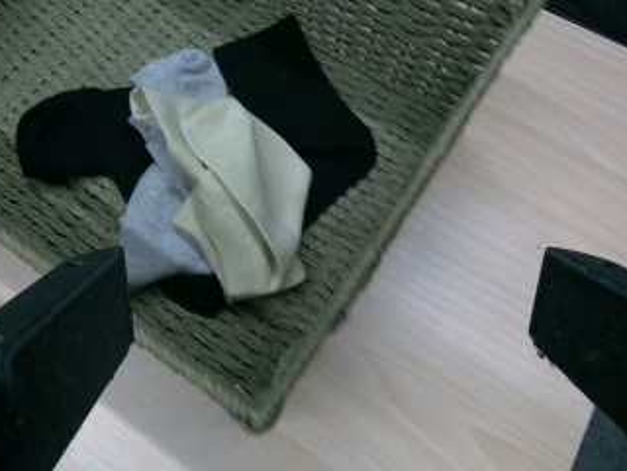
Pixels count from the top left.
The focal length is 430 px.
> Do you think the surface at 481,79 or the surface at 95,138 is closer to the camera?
the surface at 481,79
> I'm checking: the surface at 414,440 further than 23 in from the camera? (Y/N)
N
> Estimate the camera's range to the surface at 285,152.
Close to 11.3 in.
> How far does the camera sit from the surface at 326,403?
10.4 in, roughly.
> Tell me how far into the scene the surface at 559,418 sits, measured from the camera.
Close to 10.6 in.
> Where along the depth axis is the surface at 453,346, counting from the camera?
I'd say 11.0 in.
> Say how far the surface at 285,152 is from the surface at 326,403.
The distance is about 6.4 in.
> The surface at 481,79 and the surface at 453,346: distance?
I get 6.5 in.
